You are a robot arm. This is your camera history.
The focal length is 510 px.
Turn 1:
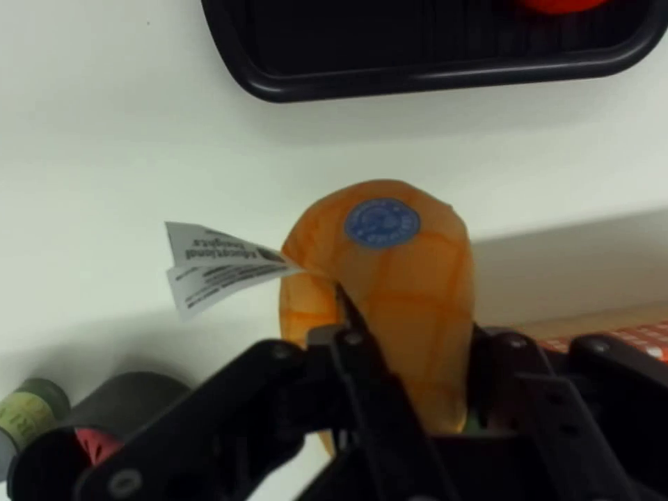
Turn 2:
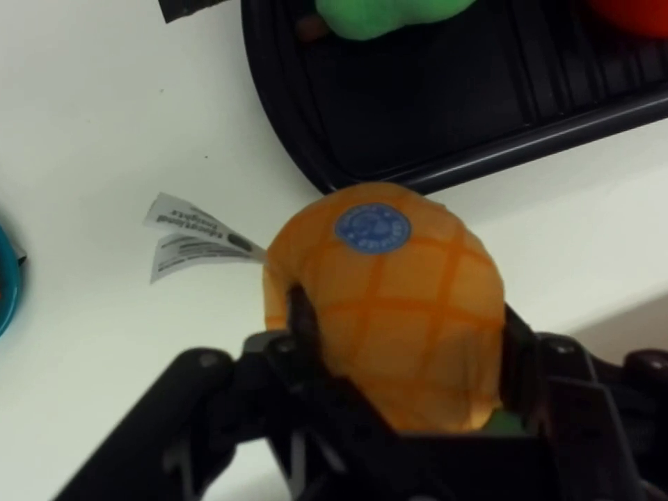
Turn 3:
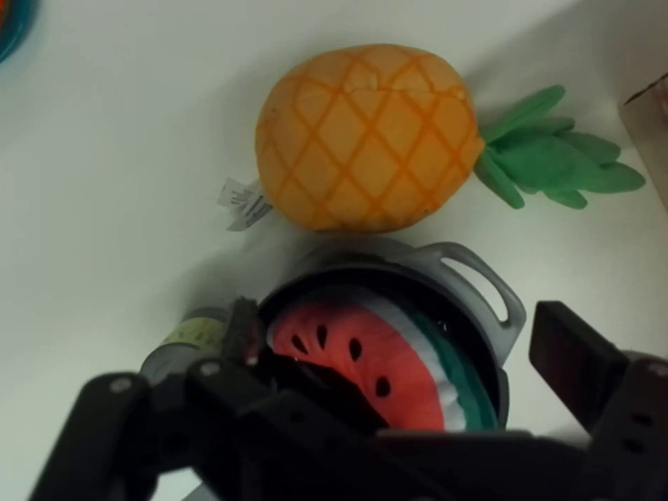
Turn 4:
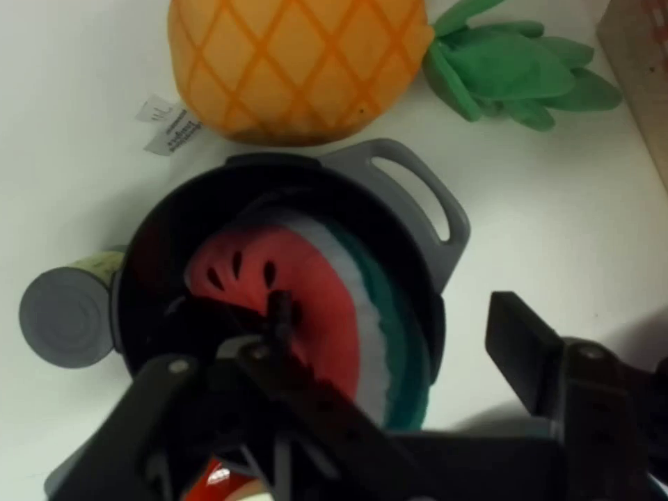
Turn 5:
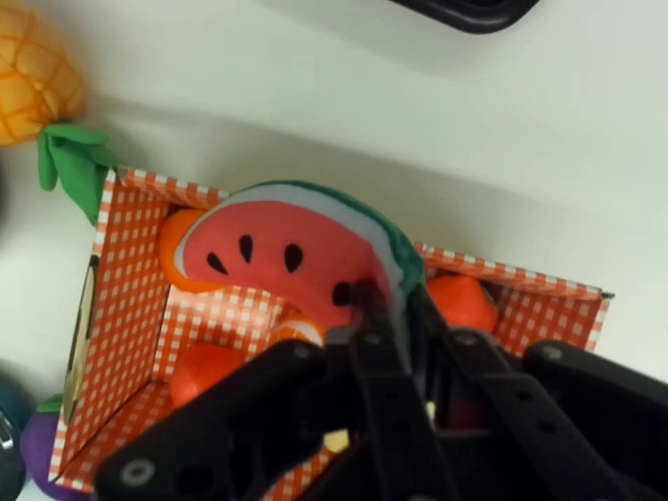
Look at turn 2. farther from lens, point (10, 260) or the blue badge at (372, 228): point (10, 260)
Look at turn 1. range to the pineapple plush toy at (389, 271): 146 mm
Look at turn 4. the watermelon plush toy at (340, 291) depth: 162 mm
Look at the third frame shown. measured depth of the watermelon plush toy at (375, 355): 215 mm
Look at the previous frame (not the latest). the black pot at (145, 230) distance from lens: 170 mm
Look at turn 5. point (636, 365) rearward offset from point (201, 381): 76 mm
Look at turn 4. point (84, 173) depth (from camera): 250 mm
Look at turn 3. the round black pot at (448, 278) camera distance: 206 mm
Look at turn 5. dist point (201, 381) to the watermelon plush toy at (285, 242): 168 mm
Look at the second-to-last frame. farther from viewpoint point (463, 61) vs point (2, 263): point (2, 263)
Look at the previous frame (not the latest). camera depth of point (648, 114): 224 mm
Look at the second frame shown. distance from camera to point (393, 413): 134 mm
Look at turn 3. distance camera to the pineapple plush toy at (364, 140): 203 mm
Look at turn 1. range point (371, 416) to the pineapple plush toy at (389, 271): 59 mm
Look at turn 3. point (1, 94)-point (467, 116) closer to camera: point (467, 116)
